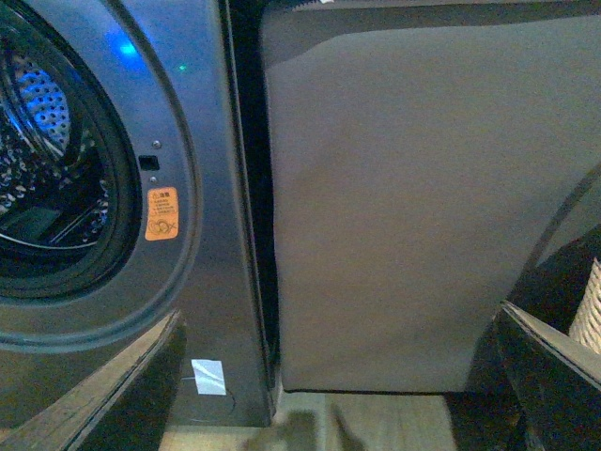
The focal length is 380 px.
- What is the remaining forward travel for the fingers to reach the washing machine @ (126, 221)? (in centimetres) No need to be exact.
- 29 centimetres
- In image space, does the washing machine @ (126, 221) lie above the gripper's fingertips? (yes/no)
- yes
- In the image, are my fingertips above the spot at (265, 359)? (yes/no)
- yes
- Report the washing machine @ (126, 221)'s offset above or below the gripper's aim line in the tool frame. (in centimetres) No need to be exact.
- down by 13 centimetres
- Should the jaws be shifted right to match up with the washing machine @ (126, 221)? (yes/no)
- no
